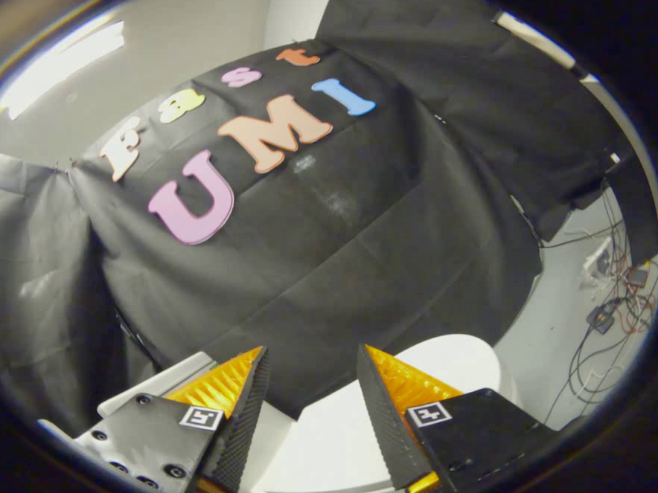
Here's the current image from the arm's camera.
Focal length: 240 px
Query: Please compare the spot at pixel (x=322, y=348) and the white tank located at (x=161, y=383) and say which is nearer to the camera.
Result: white tank located at (x=161, y=383)
Query: depth of the spot at pixel (x=401, y=128) relative to the spot at pixel (x=221, y=340), how much more
I need it in centimetres. Just the number.
Result: 22.7
Query: The spot at pixel (x=393, y=337) is less than 200 centimeters from camera, true? Write 1 for yes and 0 for no.
Result: 1
